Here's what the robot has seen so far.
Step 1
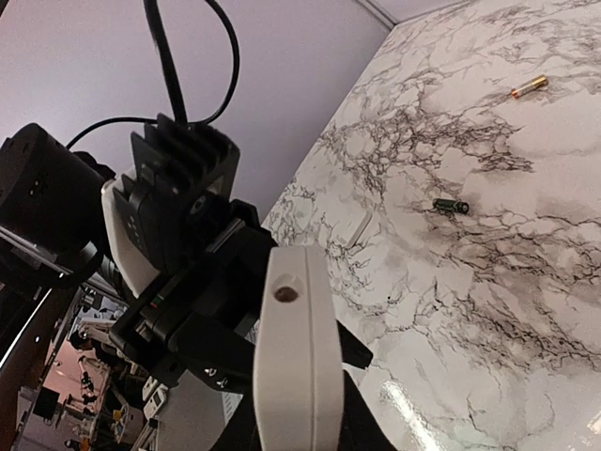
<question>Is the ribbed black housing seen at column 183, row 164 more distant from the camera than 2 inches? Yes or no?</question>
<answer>Yes.</answer>
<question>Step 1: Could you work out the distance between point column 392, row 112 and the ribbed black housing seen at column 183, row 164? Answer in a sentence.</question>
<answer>From point column 392, row 112 to the ribbed black housing seen at column 183, row 164 it is 18.9 inches.</answer>
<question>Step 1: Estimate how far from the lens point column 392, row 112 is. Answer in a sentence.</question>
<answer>The distance between the lens and point column 392, row 112 is 19.3 inches.</answer>
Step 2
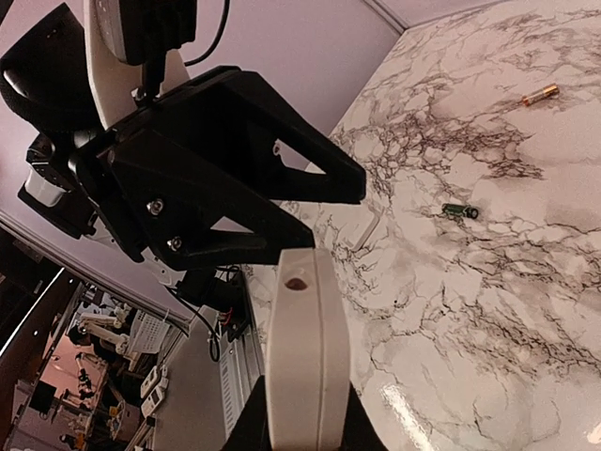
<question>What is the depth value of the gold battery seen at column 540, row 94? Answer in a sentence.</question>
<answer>The gold battery seen at column 540, row 94 appears at a camera distance of 9.8 inches.</answer>
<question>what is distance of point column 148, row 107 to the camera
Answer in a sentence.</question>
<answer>The distance between the lens and point column 148, row 107 is 5.1 inches.</answer>
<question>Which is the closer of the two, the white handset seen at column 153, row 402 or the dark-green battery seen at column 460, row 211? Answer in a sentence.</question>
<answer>Of the dark-green battery seen at column 460, row 211 and the white handset seen at column 153, row 402, the one nearer the lens is the dark-green battery.</answer>
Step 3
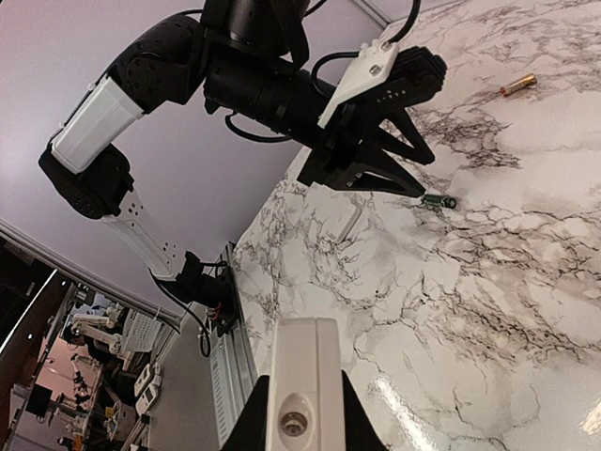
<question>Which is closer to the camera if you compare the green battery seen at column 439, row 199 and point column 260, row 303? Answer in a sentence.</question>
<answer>Looking at the green battery seen at column 439, row 199 and point column 260, row 303, the camera sits closer to the green battery seen at column 439, row 199.</answer>
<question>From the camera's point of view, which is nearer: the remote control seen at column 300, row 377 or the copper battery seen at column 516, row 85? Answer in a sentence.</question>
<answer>Of the two, the remote control seen at column 300, row 377 and the copper battery seen at column 516, row 85, the one nearest the camera is the remote control.</answer>
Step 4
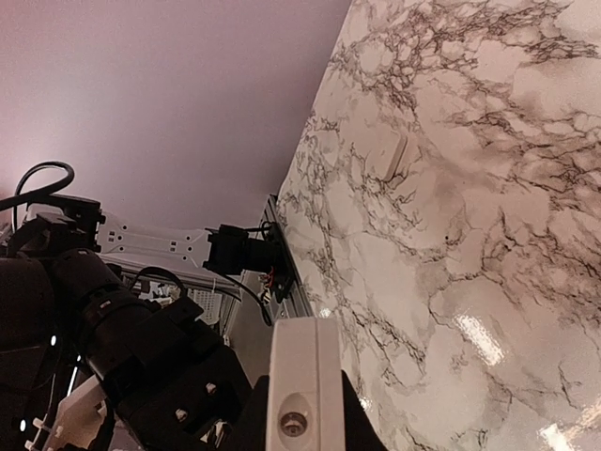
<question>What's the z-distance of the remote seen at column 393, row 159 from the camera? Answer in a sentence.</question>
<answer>The camera sees the remote seen at column 393, row 159 at a depth of 13.3 inches.</answer>
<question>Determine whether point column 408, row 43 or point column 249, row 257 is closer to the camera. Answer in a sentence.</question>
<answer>Comparing point column 408, row 43 with point column 249, row 257, the nearer to the camera is point column 408, row 43.</answer>
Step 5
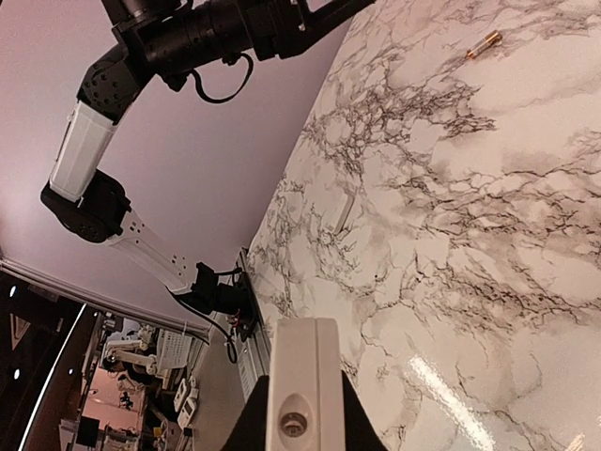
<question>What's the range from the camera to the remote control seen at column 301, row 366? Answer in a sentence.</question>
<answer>The remote control seen at column 301, row 366 is at a depth of 2.7 inches.</answer>
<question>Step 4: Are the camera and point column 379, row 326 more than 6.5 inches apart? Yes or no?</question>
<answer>Yes.</answer>
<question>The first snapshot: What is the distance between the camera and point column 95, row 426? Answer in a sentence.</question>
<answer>Seen from the camera, point column 95, row 426 lies at a depth of 85.3 inches.</answer>
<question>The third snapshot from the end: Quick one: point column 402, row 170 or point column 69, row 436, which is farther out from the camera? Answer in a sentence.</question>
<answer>Of the two, point column 69, row 436 and point column 402, row 170, the farther is point column 69, row 436.</answer>
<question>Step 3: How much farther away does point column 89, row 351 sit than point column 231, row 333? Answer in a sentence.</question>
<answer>Along the optical axis, point column 89, row 351 is offset behind point column 231, row 333 by 90.5 inches.</answer>
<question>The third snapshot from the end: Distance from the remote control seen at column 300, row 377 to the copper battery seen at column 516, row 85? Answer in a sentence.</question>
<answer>A string stretched from the copper battery seen at column 516, row 85 to the remote control seen at column 300, row 377 would measure 14.0 inches.</answer>
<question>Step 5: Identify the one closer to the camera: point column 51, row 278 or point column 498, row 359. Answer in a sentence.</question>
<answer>Comparing point column 51, row 278 and point column 498, row 359, the smaller distance from the camera belongs to point column 498, row 359.</answer>
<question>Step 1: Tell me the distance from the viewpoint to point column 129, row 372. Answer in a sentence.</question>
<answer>The picture puts point column 129, row 372 at a depth of 117.1 inches.</answer>
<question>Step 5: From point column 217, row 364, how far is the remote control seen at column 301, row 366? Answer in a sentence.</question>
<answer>The direct distance between point column 217, row 364 and the remote control seen at column 301, row 366 works out to 29.8 inches.</answer>
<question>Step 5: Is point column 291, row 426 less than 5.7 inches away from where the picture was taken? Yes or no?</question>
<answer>Yes.</answer>
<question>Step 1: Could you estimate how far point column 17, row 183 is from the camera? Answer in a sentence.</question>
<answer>Point column 17, row 183 sits 4.4 inches from the camera.</answer>
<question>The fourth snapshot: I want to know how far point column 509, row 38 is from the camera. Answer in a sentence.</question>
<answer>In camera coordinates, point column 509, row 38 has a depth of 7.8 inches.</answer>
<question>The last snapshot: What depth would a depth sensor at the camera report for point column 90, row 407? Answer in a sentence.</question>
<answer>The z-distance from the camera to point column 90, row 407 is 108.1 inches.</answer>
